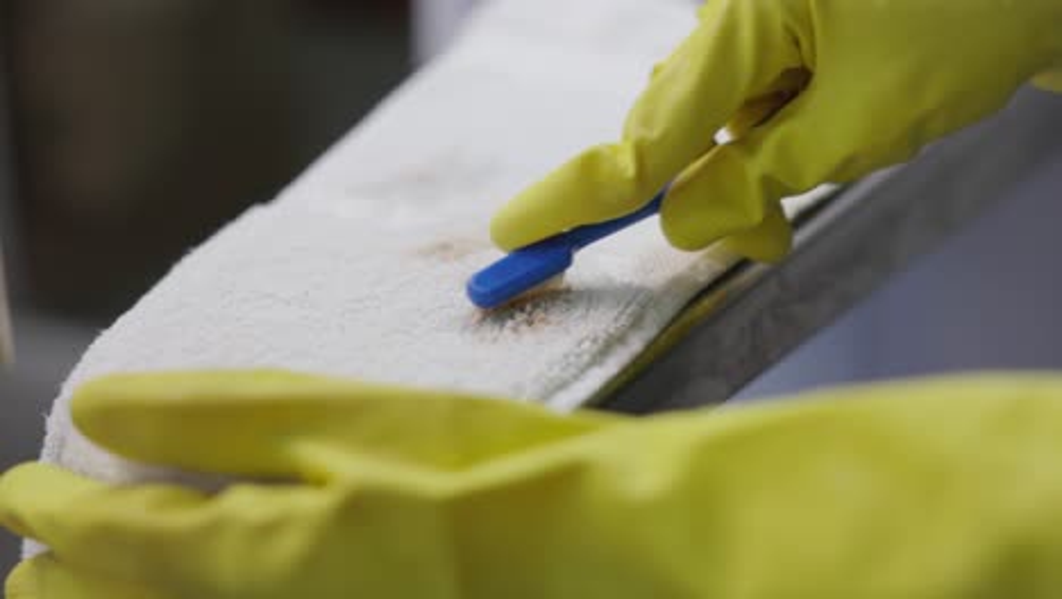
- Judging by the image, how wide do you think the blue toothbrush at (543, 259) is?
- approx. 12 mm
- i need the depth for the blue toothbrush at (543, 259)
- approx. 671 mm
